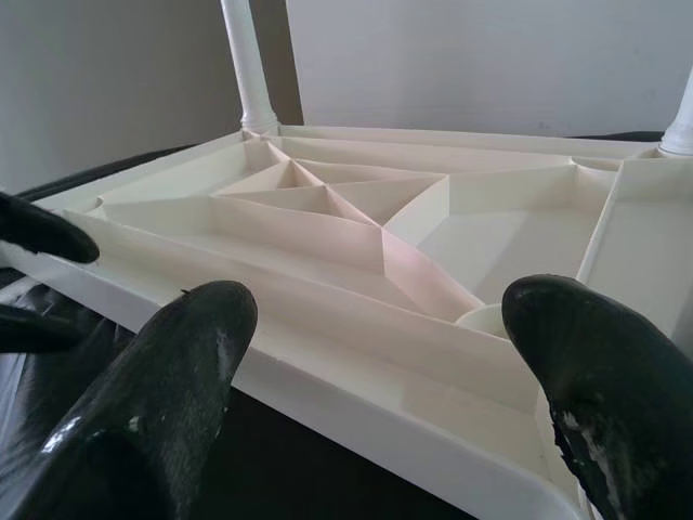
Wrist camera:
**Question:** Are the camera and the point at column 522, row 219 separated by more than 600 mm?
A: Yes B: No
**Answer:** B

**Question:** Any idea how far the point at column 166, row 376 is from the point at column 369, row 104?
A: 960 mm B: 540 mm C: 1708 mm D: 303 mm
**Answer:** B

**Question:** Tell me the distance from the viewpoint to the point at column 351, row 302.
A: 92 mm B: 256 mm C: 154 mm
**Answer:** C

